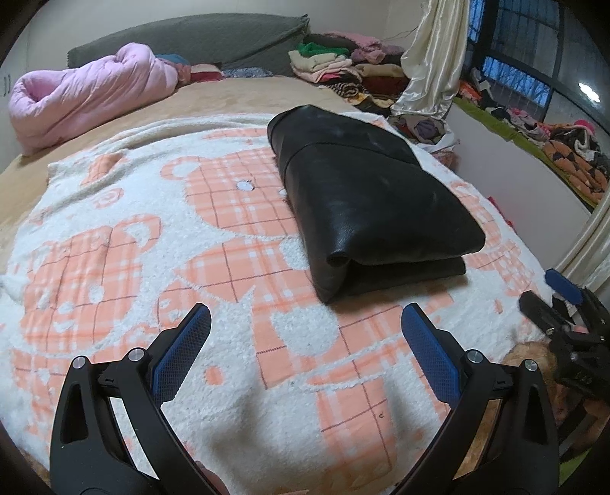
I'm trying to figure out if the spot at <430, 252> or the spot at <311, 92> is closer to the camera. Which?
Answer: spot at <430, 252>
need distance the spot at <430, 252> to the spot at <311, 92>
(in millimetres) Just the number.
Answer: 1162
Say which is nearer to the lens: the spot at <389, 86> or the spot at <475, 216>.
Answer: spot at <475, 216>
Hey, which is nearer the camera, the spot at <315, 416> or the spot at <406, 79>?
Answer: spot at <315, 416>
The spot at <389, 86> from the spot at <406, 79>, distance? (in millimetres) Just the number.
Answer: 207
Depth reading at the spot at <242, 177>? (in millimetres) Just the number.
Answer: 356
